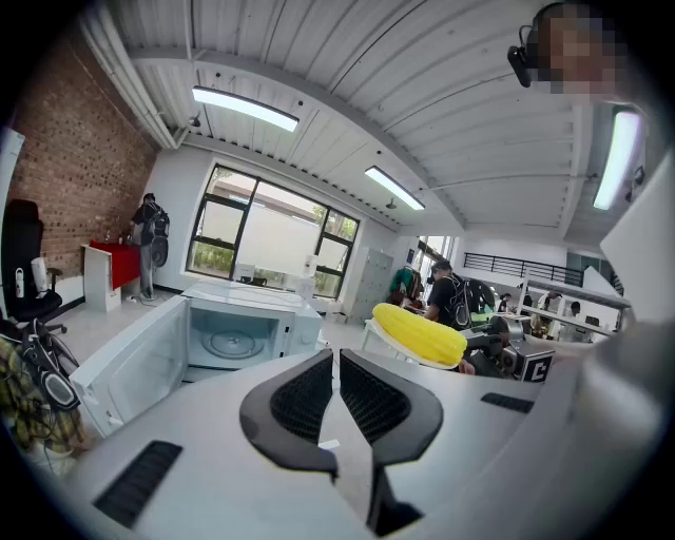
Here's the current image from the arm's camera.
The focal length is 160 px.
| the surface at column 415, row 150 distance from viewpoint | 1.60 m. |
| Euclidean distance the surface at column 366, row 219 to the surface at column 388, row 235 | 0.86 m. |
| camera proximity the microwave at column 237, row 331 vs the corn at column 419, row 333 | The corn. |
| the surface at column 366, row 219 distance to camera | 3.84 m. |
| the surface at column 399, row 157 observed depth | 1.61 m. |
